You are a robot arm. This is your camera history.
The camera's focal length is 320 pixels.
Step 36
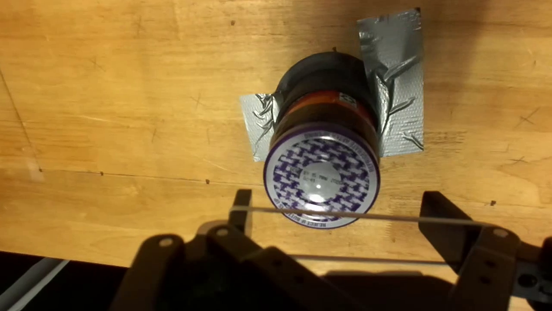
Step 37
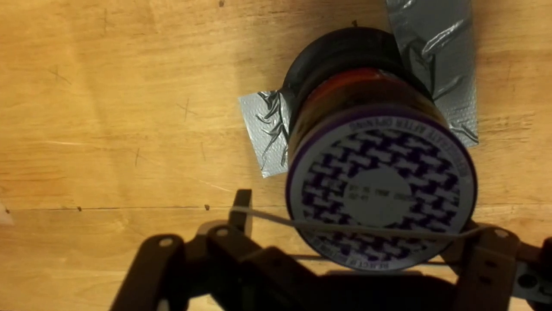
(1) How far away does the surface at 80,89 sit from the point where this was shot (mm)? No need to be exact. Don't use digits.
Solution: two hundred sixty-seven millimetres
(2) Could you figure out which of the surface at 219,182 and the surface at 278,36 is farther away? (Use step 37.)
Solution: the surface at 219,182
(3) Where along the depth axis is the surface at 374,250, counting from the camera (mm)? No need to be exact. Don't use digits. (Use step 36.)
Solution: three hundred sixty-five millimetres
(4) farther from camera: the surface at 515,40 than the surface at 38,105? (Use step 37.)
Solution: no
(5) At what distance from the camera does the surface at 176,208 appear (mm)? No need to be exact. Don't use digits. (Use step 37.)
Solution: three hundred three millimetres
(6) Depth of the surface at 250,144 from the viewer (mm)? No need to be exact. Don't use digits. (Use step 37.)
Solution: two hundred sixty-five millimetres
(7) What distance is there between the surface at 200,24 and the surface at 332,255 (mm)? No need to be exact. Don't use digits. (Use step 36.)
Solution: two hundred eighty-eight millimetres
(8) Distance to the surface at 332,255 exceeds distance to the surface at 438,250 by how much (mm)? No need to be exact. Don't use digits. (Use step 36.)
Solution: two hundred thirty-five millimetres
